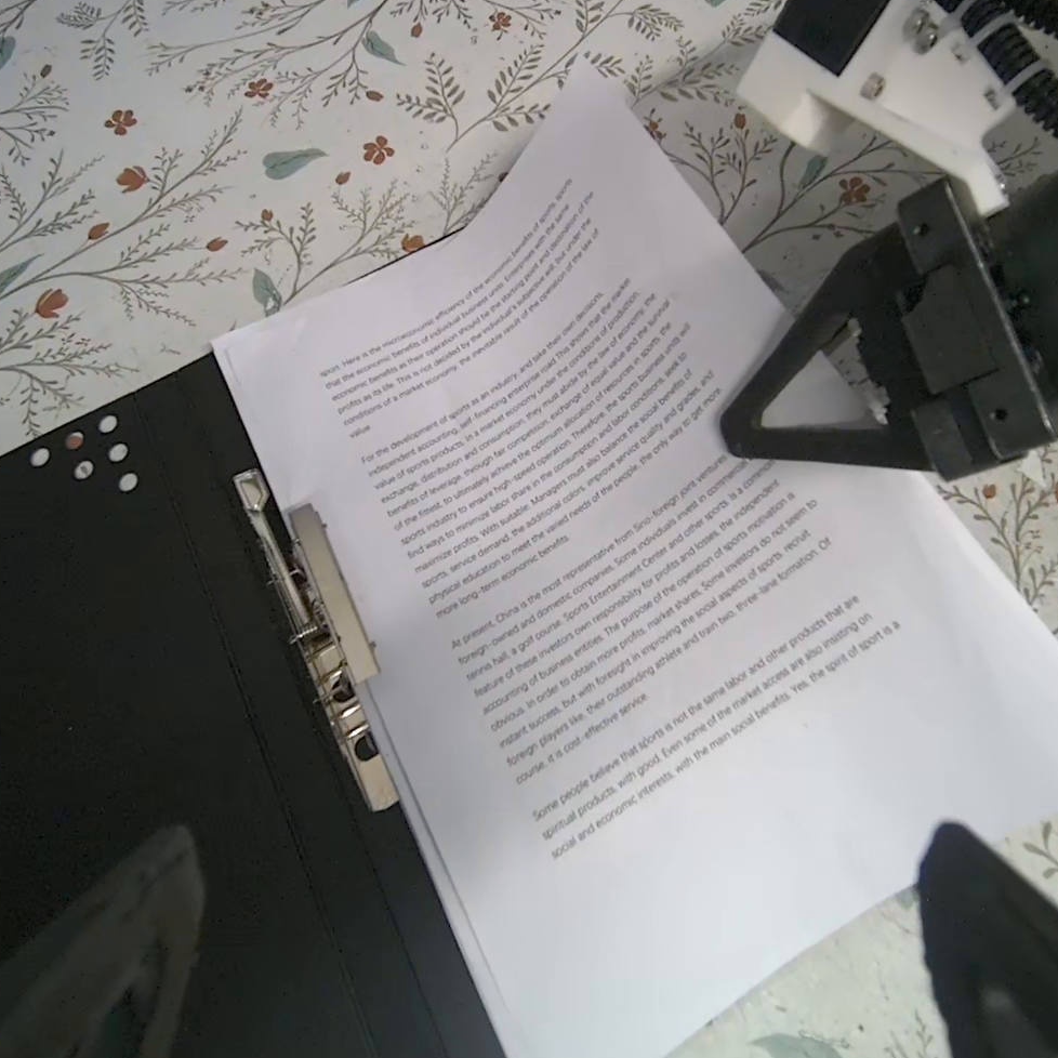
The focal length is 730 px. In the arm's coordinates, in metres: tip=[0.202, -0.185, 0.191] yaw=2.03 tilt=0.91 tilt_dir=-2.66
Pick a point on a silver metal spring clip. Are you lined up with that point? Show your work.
Silver metal spring clip: at (330, 634)
Where the gripper would land if lowered straight down: (567, 838)
Error right in the image ≈ -0.088 m
Error up in the image ≈ 0.066 m
Image right, in the arm's axes = (cos(yaw), sin(yaw)) = (cos(2.03), sin(2.03)) = (-0.443, 0.896)
Image up, in the arm's axes = (-sin(yaw), cos(yaw)) = (-0.896, -0.443)
Move = error right × image right + error up × image up = -0.088 × (-0.443, 0.896) + 0.066 × (-0.896, -0.443) = (-0.020, -0.108) m
Goal = tip + move = (0.202, -0.185) + (-0.020, -0.108) = (0.182, -0.293) m
Length of the move = √((-0.020)² + (-0.108)²) = 0.110 m
Lined up (within 0.02 m)? 0.110 ≥ 0.02, so no
